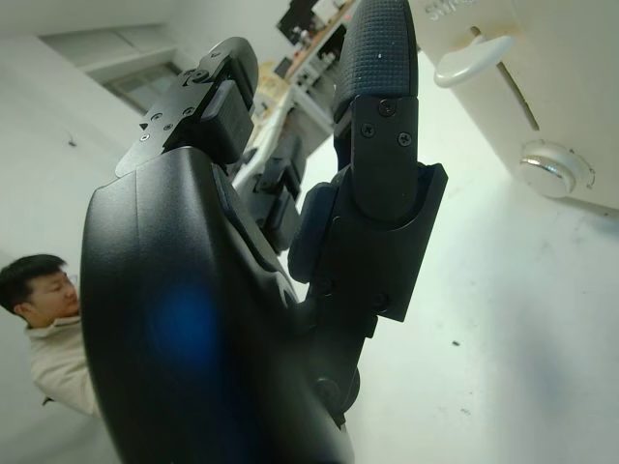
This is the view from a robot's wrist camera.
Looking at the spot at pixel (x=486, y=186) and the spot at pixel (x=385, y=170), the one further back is the spot at pixel (x=486, y=186).
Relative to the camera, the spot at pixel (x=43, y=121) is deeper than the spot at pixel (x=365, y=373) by 206 cm.
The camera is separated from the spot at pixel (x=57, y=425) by 112 cm.
